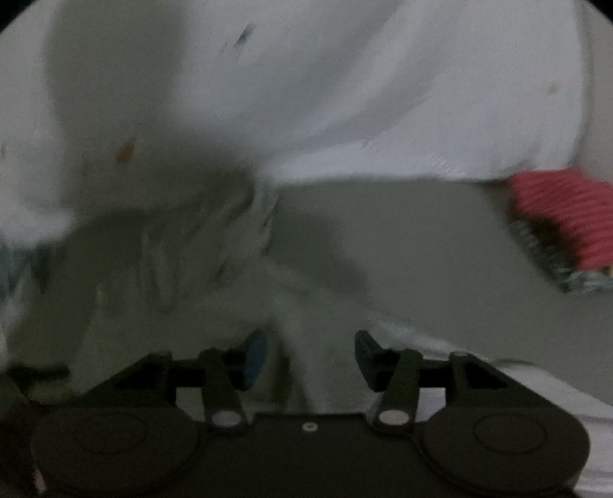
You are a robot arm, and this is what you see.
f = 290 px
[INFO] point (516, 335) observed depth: 25.3 cm.
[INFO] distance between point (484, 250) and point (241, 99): 41.9 cm.
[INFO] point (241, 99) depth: 36.9 cm.
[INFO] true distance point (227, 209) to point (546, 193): 48.8 cm.
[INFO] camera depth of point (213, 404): 6.1 cm.
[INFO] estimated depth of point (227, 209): 43.5 cm.
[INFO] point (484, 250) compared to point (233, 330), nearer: Point (233, 330).
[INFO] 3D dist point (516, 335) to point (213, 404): 31.8 cm.
